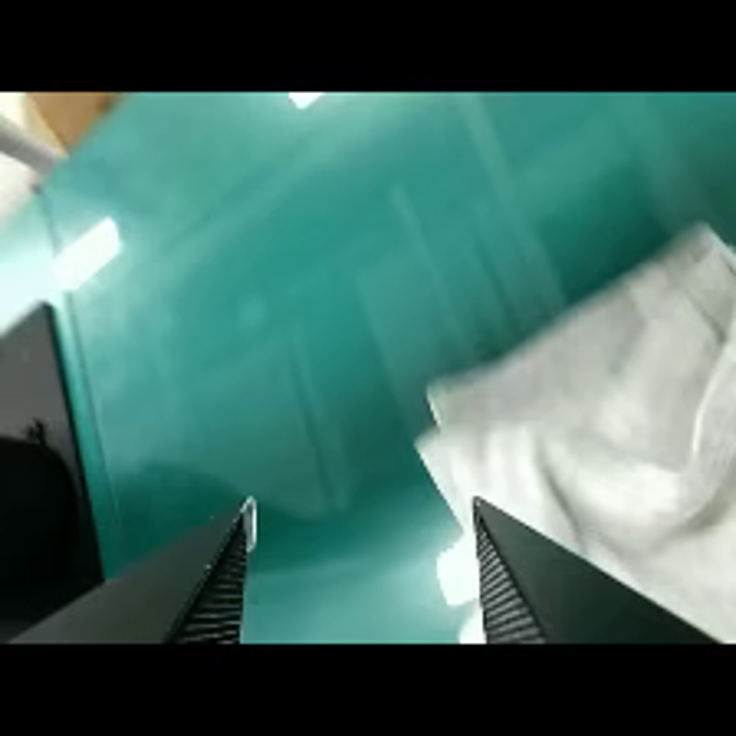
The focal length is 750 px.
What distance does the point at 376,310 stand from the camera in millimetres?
353

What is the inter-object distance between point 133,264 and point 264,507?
0.18 m

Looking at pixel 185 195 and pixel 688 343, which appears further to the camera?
pixel 185 195

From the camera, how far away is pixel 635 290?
28.0 centimetres

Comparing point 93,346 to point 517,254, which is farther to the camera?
point 93,346

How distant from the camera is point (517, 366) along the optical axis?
0.30 meters

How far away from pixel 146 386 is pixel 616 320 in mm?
263

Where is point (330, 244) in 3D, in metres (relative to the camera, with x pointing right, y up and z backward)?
(0.005, 0.082, -0.375)

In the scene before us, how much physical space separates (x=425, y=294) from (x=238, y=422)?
0.391ft

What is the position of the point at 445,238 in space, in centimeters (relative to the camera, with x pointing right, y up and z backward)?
(5.6, 7.7, -33.8)

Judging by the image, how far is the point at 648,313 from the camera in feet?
0.91

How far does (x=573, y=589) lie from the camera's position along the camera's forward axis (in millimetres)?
118

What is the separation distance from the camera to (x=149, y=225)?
18.05 inches

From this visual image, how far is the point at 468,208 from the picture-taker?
1.096ft

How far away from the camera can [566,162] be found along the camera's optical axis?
1.021ft

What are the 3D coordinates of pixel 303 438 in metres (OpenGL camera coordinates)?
(-0.008, -0.014, -0.365)

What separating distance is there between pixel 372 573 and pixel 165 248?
0.23 meters

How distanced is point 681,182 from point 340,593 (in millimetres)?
217

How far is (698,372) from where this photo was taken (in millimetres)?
261

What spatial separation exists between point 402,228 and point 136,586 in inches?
10.44
